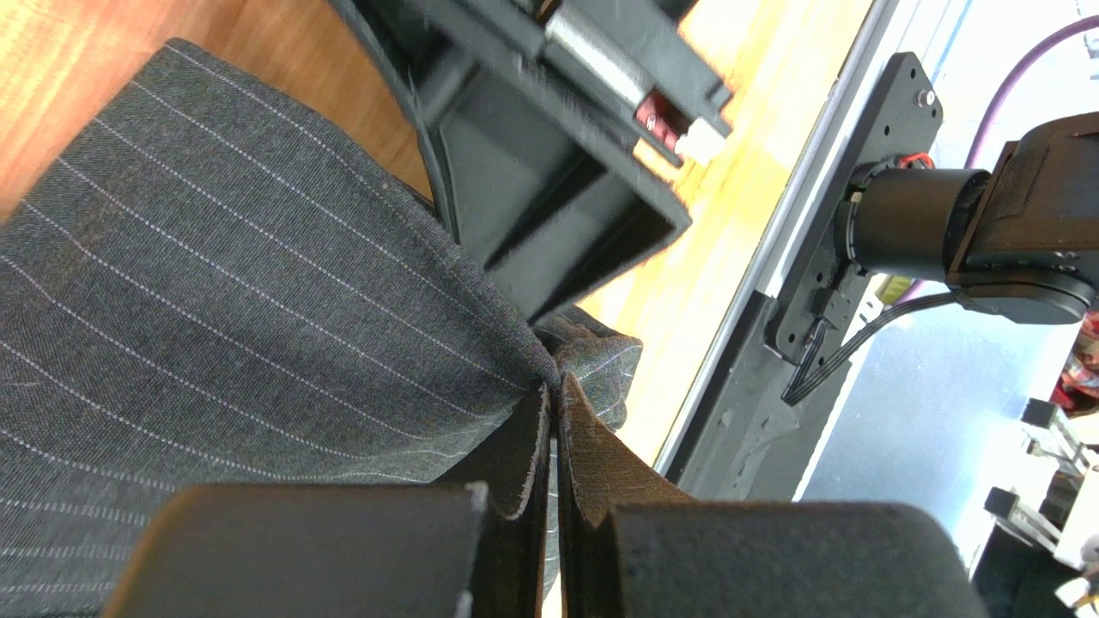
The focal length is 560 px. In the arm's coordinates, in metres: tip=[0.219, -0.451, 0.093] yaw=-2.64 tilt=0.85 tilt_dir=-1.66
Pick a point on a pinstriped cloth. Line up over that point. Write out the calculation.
Pinstriped cloth: at (261, 331)
Where the gripper would land: (514, 363)
Gap right in the picture ~ -0.065 m
Gap up in the picture ~ 0.013 m
Picture right, in the arm's axes = (cos(yaw), sin(yaw)) = (cos(-2.64), sin(-2.64)) = (-0.877, -0.481)
Picture up, in the arm's axes = (-sin(yaw), cos(yaw)) = (0.481, -0.877)
Move = gap right * picture right + gap up * picture up = -0.065 * (-0.877, -0.481) + 0.013 * (0.481, -0.877) = (0.063, 0.020) m
Goal = tip + move = (0.219, -0.451) + (0.063, 0.020) = (0.282, -0.431) m
Distance to move = sqrt(0.063**2 + 0.020**2) = 0.066 m
Lined up already (within 0.02 m)? 0.066 >= 0.02, so no
